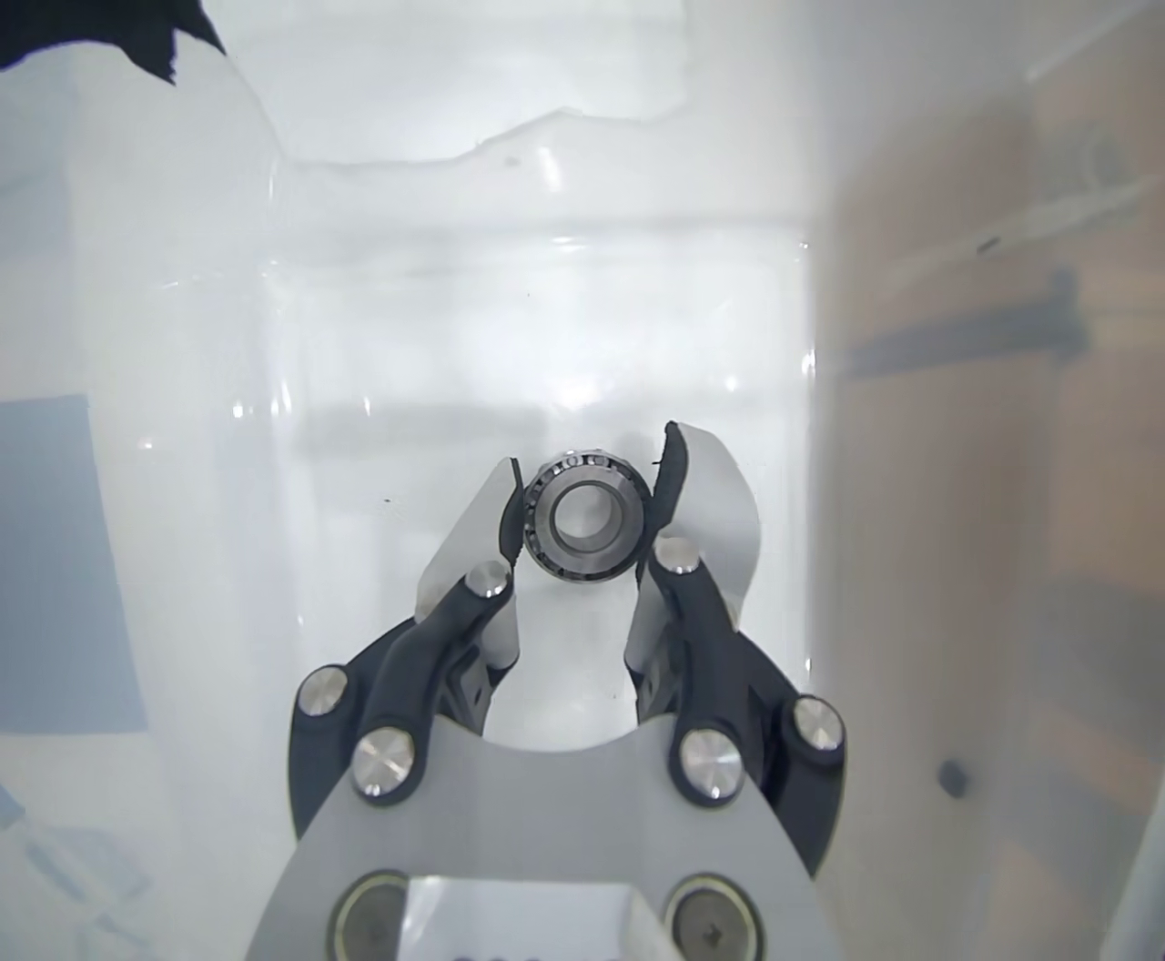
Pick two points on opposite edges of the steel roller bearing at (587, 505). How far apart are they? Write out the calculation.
Physical span ≈ 3.6 cm
Edge pixels: (587, 451), (587, 581)
Apparent span = 581 - 451 = 130 px
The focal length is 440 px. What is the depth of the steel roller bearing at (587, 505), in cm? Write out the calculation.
Distance = focal length · physical span / apparent span = 440 · 3.6 / 130 = 12.2 cm
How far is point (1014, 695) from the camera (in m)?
0.083
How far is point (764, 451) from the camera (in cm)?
13.9
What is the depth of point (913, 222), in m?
0.101
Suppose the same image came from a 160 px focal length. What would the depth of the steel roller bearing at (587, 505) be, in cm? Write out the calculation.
Distance = focal length · physical span / apparent span = 160 · 3.6 / 130 = 4.4 cm
